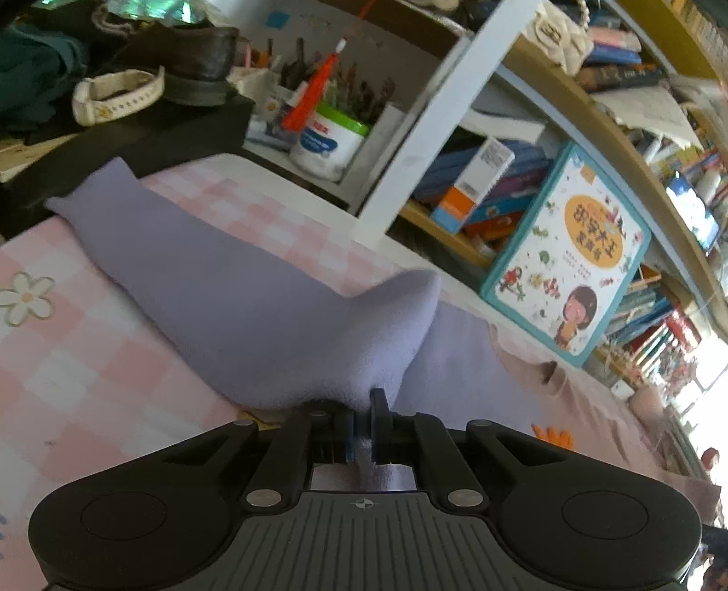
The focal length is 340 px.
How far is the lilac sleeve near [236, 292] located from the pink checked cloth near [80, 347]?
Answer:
96 mm
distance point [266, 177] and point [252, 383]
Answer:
305 mm
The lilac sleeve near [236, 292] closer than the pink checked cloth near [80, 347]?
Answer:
no
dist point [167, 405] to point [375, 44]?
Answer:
700 mm
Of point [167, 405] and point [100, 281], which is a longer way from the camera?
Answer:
point [100, 281]
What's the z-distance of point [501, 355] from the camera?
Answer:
324 mm
